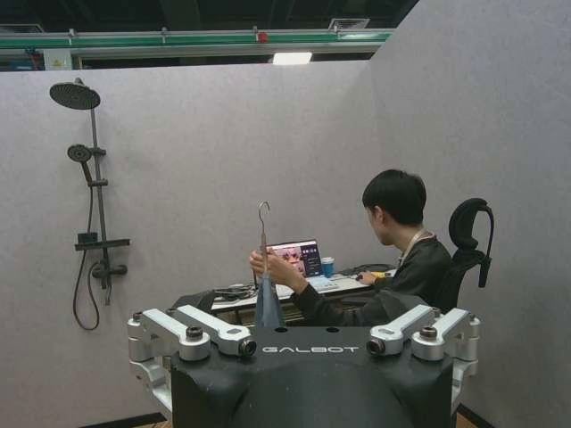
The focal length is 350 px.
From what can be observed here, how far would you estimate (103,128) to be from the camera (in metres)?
2.141

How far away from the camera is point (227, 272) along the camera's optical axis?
2.222m

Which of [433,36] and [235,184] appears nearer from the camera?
[433,36]

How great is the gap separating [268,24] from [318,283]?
436.2 cm

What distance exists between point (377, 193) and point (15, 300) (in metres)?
2.123

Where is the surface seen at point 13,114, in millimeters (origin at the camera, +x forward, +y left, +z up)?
(2061, 1582, 600)

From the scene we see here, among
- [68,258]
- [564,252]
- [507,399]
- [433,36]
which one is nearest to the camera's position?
[564,252]

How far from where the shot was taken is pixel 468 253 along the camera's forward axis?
3.598 feet

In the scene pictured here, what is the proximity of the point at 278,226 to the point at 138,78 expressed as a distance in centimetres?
128.5

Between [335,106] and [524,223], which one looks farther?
[335,106]

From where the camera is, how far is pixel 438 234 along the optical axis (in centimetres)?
183.8

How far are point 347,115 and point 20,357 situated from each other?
2511 millimetres

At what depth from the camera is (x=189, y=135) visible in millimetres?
2225

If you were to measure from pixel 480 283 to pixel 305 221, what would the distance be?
51.23 inches

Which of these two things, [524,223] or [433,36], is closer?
[524,223]

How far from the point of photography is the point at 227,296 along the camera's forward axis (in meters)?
1.863

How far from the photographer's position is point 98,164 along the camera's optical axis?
2089 millimetres

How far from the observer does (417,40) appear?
1.879 m

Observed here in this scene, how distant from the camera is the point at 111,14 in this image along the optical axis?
4.571 metres

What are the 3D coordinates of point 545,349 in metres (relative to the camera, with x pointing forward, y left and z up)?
(1.293, -0.996, -0.506)

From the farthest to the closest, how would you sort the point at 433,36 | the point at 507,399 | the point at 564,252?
the point at 433,36, the point at 507,399, the point at 564,252

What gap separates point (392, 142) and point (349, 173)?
34.1 centimetres

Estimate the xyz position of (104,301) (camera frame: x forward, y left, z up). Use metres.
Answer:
(2.089, 1.054, -0.521)
